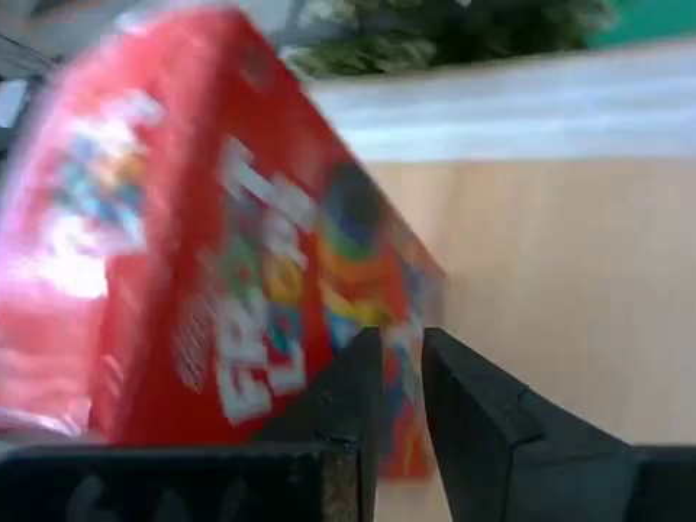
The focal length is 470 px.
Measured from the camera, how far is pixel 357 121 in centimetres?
21.7

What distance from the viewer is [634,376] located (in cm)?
13.2

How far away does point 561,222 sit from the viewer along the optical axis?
15.8cm

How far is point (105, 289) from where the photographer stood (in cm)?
6.2

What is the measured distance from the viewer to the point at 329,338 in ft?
0.310

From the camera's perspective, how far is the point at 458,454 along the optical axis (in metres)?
0.077

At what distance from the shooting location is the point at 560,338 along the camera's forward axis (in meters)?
0.145

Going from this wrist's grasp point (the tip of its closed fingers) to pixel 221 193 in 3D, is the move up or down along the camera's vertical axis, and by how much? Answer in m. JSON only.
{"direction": "up", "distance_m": 0.031}

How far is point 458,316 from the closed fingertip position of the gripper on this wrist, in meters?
0.059

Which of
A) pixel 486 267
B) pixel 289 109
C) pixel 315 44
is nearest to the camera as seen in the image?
pixel 289 109

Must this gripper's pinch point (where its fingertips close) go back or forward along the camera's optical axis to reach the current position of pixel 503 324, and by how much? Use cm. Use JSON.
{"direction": "forward", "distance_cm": 4.5}

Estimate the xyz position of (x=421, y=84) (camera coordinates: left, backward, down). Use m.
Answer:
(-0.033, -0.208, -0.078)

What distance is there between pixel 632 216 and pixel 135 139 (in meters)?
0.145

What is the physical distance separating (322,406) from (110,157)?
50mm

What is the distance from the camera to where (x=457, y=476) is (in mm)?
78

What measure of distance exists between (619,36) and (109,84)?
0.190 meters

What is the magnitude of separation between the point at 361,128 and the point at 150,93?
0.148m

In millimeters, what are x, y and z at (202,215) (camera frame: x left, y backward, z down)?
(21, -69, -7)

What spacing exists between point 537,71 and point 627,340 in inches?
4.29

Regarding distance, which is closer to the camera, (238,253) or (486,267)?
(238,253)

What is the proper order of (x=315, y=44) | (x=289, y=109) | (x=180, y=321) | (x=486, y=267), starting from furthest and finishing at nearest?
(x=315, y=44) > (x=486, y=267) > (x=289, y=109) > (x=180, y=321)

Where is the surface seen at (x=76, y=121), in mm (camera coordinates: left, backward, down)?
(46, -80, -24)

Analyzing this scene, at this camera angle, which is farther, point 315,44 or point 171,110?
point 315,44

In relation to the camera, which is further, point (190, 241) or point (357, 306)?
point (357, 306)

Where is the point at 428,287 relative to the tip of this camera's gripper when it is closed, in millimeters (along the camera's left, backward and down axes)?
(-14, -44, -11)

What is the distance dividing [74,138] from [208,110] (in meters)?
0.025

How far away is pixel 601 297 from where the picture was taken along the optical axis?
14.3cm
